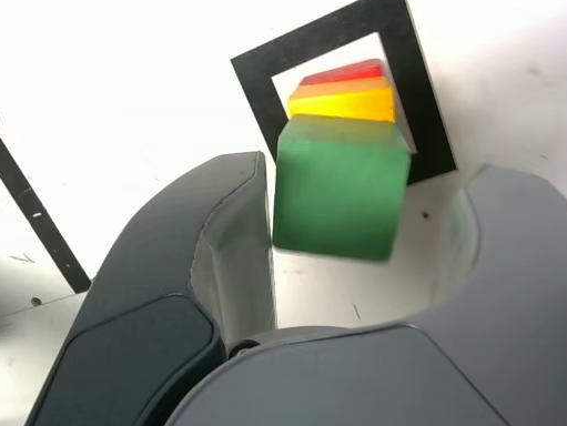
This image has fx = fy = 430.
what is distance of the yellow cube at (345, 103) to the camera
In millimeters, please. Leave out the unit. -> 164
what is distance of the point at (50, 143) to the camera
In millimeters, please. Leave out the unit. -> 281
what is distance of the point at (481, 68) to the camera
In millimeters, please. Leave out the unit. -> 227
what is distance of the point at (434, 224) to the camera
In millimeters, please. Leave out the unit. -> 267
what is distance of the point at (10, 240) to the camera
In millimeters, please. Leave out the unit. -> 320
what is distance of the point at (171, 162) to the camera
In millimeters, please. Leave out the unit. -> 274
